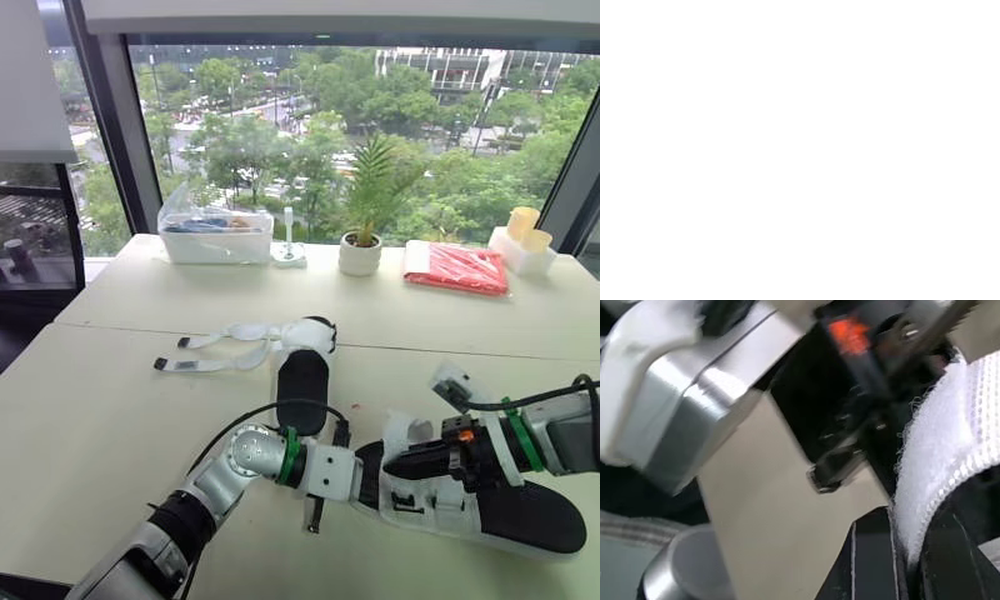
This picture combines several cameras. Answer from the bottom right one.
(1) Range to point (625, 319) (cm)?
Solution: About 11.4 cm from the camera.
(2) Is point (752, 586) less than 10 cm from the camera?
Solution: no
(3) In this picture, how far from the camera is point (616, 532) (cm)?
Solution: 84.2 cm, roughly.
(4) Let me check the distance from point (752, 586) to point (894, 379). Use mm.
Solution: Roughly 157 mm in a straight line.
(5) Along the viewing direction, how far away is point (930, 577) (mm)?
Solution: 68 mm, roughly.
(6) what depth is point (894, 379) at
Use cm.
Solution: It's about 14.9 cm away.
